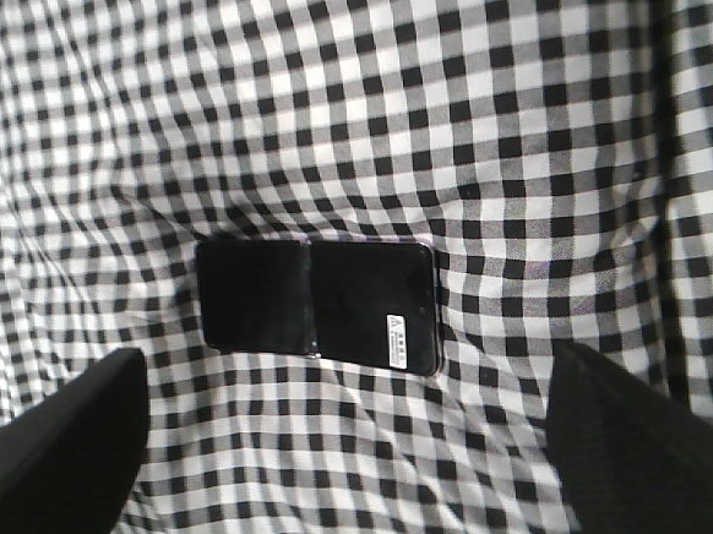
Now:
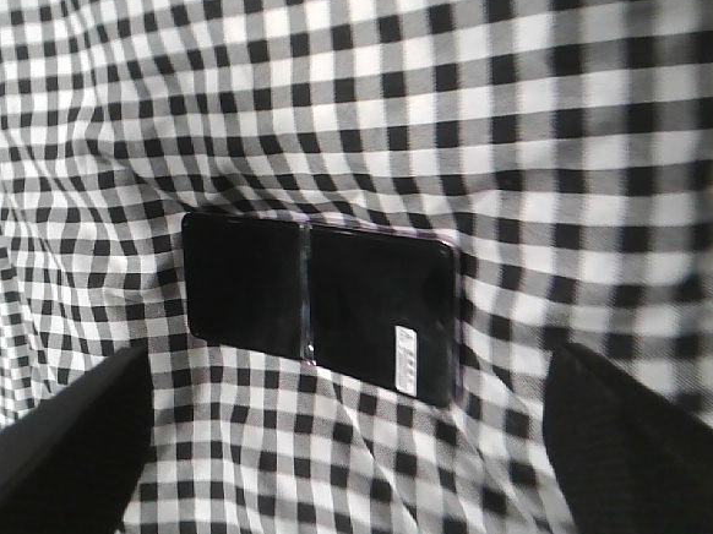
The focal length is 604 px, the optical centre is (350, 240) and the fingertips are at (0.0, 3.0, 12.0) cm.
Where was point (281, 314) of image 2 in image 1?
[286, 318]
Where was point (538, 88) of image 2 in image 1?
[485, 124]
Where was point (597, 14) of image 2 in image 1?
[523, 70]
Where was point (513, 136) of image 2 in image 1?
[470, 159]
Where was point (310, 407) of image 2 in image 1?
[317, 392]
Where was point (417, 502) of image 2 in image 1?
[414, 453]
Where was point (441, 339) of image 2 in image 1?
[424, 321]
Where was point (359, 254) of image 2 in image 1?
[352, 260]
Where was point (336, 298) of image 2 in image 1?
[334, 299]
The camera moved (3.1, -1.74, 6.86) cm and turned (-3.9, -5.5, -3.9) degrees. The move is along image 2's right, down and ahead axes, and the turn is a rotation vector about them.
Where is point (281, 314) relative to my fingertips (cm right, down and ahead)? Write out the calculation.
Match in image 1: (286, 318)
Lens distortion: small
With the camera's turn undone = (286, 318) rotated by (3.9, 5.5, 3.9) degrees = (341, 274)
Shift in x = 341 - 281 = 60 px
Pixels from centre = 341 - 350 = -9 px
Depth = (focal length · move right - pixels from centre · move ahead) / shift = (604 · 3.1 - (-9) · 6.86) / 60 = (1872.4 - (-61.74)) / 60 = 1934.14 / 60 = 32.2 cm
Right of the camera = (x - centre x) · depth / focal length = (281 - 350) · 32.2 / 604 = -3.7 cm
Down from the camera = (y - centre y) · depth / focal length = (314 - 240) · 32.2 / 604 = 3.9 cm
Offset = (right, down, depth) - fingertips = (-3.7, 3.9, 32.2) - (0.0, 3.0, 12.0) = (-3.7, 0.9, 20.2) cm
Between the fingers? no
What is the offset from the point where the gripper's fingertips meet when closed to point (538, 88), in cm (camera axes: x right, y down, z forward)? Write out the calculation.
Match in image 1: (485, 124)
Lens distortion: small
With the camera's turn undone = (485, 124) rotated by (3.9, 5.5, 3.9) degrees = (559, 89)
Shift in x = 559 - 538 = 21 px
Pixels from centre = 559 - 350 = 209 px
Depth = (focal length · move right - pixels from centre · move ahead) / shift = (604 · 3.1 - 209 · 6.86) / 21 = (1872.4 - 1433.74) / 21 = 438.66 / 21 = 20.9 cm
Right of the camera = (x - centre x) · depth / focal length = (538 - 350) · 20.9 / 604 = 6.5 cm
Down from the camera = (y - centre y) · depth / focal length = (88 - 240) · 20.9 / 604 = -5.3 cm
Offset = (right, down, depth) - fingertips = (6.5, -5.3, 20.9) - (0.0, 3.0, 12.0) = (6.5, -8.3, 8.9) cm
Between the fingers? no
